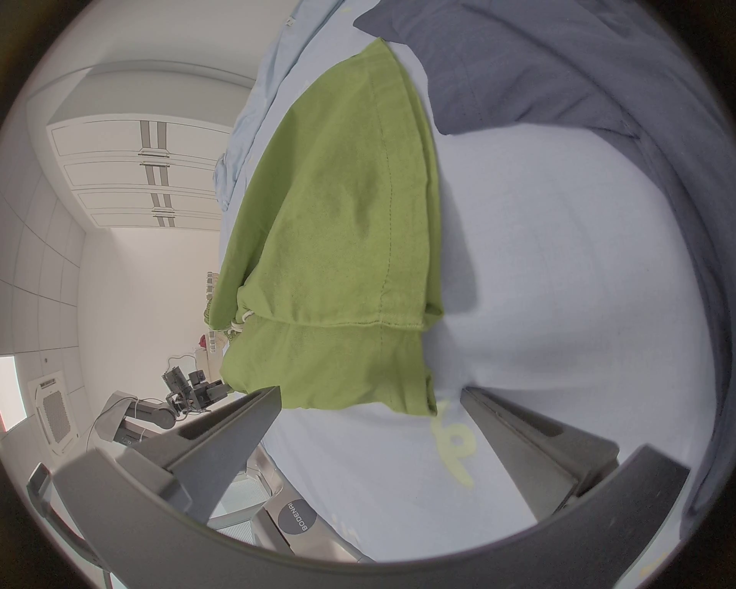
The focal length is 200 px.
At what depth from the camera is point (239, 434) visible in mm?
56

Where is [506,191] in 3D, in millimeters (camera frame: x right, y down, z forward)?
(55, -40, 62)

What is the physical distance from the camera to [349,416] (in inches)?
5.12

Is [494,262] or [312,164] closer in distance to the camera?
[494,262]

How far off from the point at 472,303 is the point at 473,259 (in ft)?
0.060

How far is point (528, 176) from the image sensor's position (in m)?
0.055

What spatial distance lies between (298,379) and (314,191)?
0.144 meters

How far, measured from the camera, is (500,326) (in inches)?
2.62

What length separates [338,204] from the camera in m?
0.115

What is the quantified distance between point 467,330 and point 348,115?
14.6 cm

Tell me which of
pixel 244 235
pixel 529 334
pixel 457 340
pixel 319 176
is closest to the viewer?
pixel 529 334

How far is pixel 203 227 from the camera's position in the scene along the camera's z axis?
1.737 m

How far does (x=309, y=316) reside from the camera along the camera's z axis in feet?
0.454

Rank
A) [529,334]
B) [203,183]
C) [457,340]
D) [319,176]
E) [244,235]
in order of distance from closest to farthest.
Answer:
1. [529,334]
2. [457,340]
3. [319,176]
4. [244,235]
5. [203,183]

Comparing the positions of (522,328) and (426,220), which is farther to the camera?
(426,220)

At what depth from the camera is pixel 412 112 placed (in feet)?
0.277

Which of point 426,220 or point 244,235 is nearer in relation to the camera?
point 426,220

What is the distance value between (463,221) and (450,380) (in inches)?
2.72

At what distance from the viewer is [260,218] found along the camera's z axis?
0.674 feet

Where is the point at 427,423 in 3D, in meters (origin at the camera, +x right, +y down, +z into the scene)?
(0.031, 0.065, 0.088)

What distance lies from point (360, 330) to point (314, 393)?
72 mm

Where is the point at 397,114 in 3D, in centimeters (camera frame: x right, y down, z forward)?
(1.7, -10.2, 8.8)

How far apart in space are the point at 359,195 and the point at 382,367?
9.5 cm
